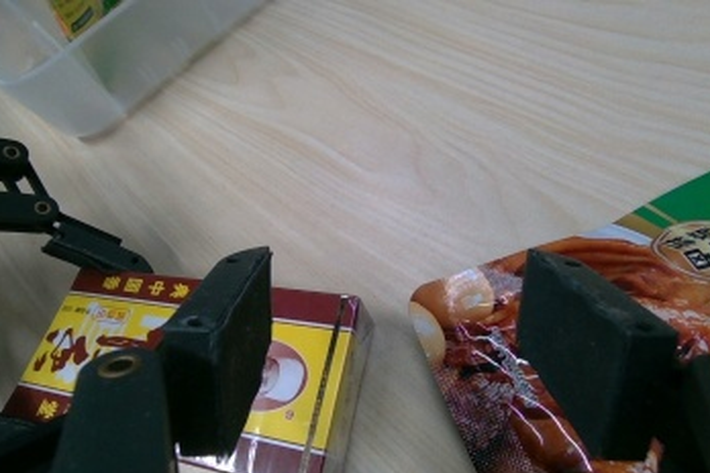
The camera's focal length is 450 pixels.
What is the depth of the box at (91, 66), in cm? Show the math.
Actual size ≈ 5.9 cm
Endpoints: (91, 25), (91, 133)
Size in the image = 133 − 25 = 108 px
Distance from the camera = focal length × actual size / size in the image = 450 × 5.9 / 108 = 24.6 cm
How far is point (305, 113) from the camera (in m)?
0.227
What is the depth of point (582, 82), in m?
0.193
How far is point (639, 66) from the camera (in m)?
0.190
